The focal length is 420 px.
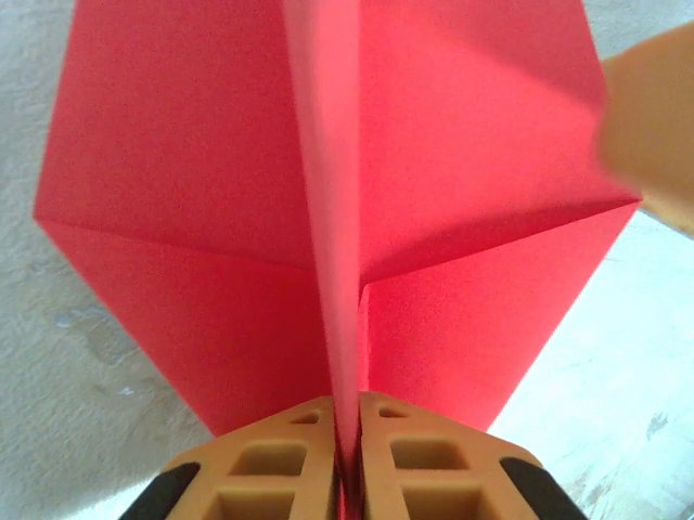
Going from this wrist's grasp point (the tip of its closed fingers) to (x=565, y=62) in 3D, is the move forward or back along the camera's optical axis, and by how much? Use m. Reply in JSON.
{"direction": "forward", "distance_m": 0.019}

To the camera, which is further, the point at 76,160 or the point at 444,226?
the point at 444,226

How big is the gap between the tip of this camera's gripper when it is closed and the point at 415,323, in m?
0.027

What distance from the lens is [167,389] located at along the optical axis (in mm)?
86

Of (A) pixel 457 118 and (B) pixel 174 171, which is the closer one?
(B) pixel 174 171

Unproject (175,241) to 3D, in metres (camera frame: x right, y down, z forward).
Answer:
(-0.031, -0.003, 0.079)

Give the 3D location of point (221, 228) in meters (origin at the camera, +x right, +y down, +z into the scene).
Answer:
(-0.024, -0.006, 0.083)

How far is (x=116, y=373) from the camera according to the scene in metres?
0.080

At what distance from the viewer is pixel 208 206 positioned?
8.1 centimetres

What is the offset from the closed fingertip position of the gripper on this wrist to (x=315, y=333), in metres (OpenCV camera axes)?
(-0.007, -0.017, 0.002)

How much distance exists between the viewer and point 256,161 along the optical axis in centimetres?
8.3

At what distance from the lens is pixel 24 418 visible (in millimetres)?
74

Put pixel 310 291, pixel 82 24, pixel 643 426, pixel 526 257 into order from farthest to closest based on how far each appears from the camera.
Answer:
pixel 643 426 → pixel 526 257 → pixel 310 291 → pixel 82 24

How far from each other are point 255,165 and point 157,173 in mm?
18

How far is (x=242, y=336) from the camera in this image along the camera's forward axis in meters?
0.089

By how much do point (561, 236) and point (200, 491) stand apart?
0.107 meters

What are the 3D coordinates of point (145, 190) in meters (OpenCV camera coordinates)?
(-0.035, -0.012, 0.075)

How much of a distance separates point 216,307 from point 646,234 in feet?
0.568

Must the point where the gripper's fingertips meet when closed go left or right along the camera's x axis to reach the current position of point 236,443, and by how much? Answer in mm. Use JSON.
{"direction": "left", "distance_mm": 19}

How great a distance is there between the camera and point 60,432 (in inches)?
3.07

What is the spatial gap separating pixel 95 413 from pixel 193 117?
2.33 inches

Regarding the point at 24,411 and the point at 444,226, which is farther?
the point at 444,226

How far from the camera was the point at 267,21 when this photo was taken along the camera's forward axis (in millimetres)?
78

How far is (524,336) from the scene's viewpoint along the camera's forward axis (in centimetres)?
12.1

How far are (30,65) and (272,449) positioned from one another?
0.072 metres

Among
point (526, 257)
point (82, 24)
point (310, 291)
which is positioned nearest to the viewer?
point (82, 24)

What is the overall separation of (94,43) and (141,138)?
15mm
